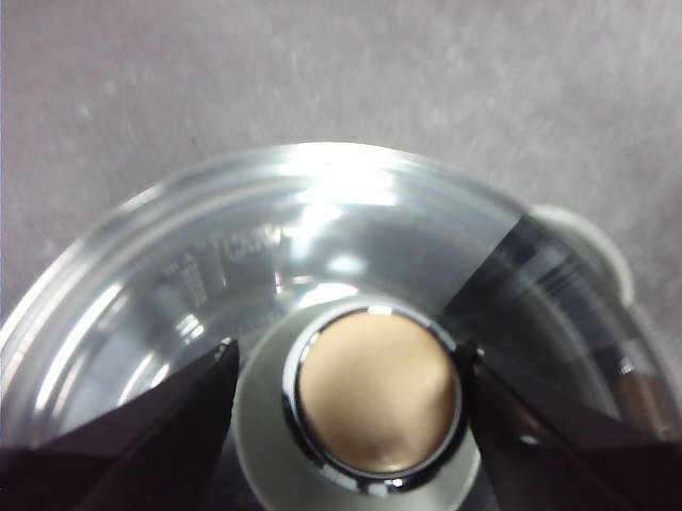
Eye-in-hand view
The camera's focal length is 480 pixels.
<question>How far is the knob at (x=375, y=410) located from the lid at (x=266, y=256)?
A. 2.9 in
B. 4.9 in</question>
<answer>B.</answer>
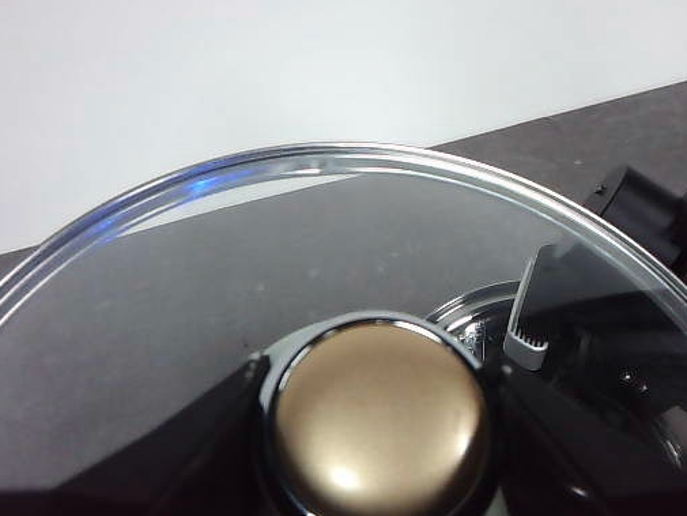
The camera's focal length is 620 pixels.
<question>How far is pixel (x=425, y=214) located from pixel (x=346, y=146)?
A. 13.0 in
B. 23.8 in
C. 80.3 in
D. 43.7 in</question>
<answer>B.</answer>
